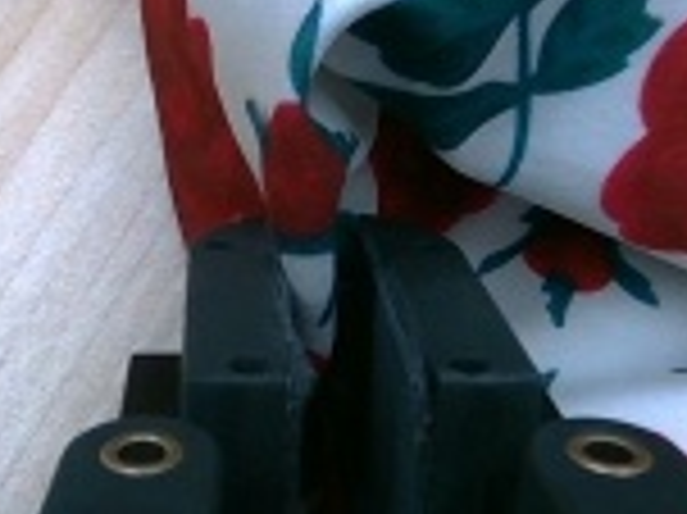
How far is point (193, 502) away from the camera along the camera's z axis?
65mm

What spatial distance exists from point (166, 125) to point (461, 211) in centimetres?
3.7

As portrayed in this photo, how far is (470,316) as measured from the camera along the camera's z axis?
3.14 inches

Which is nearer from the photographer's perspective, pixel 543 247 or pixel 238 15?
pixel 238 15

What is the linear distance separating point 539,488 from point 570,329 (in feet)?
0.122

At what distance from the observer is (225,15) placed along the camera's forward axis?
0.083 m

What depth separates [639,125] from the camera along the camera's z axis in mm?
82

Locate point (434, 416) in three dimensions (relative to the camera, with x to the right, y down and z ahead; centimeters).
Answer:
(0.7, 1.2, 7.3)

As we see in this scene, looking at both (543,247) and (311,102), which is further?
(543,247)

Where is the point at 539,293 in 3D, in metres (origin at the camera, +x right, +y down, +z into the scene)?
(0.019, 0.004, 0.102)

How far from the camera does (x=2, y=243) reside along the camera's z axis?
12.0cm

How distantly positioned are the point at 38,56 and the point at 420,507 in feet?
0.295

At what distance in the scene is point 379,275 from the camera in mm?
85

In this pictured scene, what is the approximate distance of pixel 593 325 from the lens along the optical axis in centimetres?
10.1

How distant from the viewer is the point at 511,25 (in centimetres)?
7.6

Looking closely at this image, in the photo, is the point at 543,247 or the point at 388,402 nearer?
the point at 388,402

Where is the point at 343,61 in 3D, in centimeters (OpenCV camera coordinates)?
(0.0, -1.5, 7.7)

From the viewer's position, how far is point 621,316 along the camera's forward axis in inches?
3.98

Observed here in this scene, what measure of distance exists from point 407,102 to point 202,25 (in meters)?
0.021

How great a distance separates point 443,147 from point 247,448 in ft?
0.096
